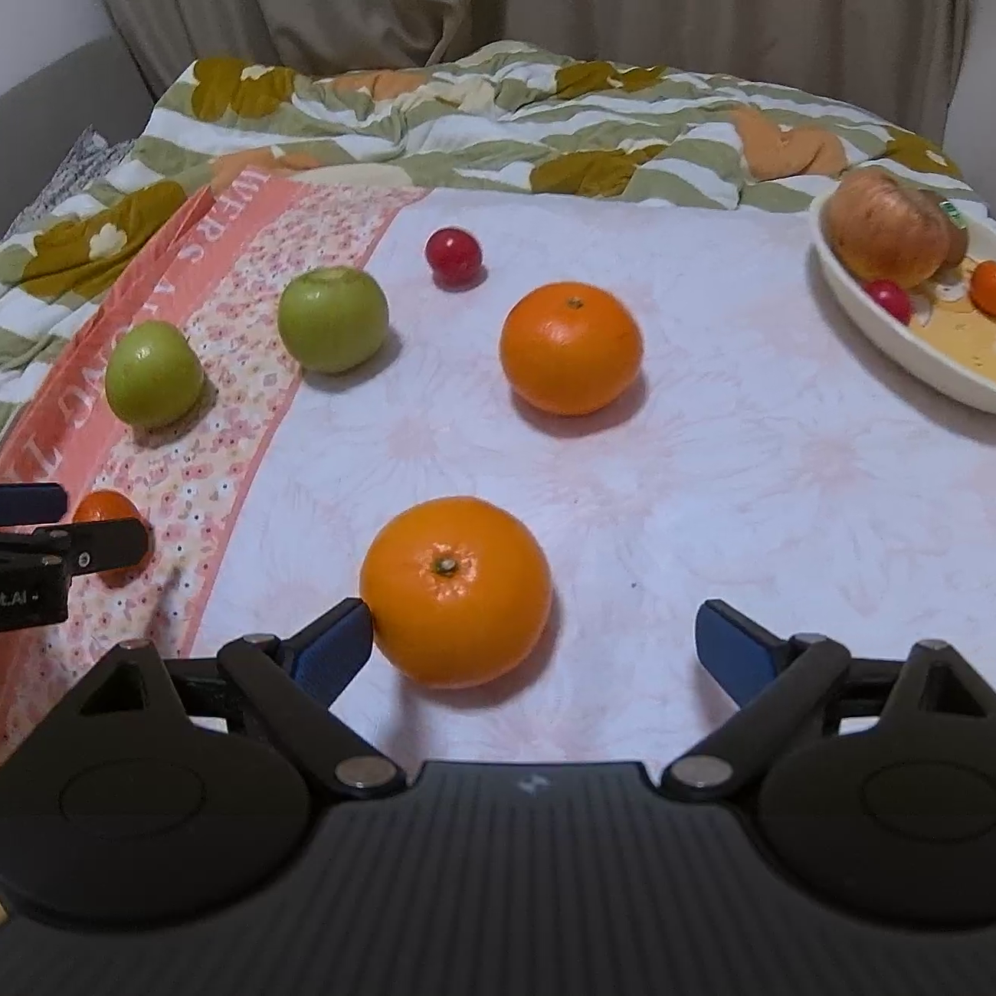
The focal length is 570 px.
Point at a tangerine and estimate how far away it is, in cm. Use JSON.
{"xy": [454, 582], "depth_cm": 15.2}
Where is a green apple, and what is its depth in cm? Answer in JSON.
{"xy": [335, 309], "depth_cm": 23.2}
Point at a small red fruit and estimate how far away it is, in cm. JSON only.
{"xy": [454, 253], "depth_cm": 28.1}
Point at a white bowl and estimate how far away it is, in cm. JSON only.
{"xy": [918, 354], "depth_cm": 21.1}
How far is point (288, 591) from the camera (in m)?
0.20
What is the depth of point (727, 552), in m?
0.20
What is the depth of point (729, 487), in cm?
21.3
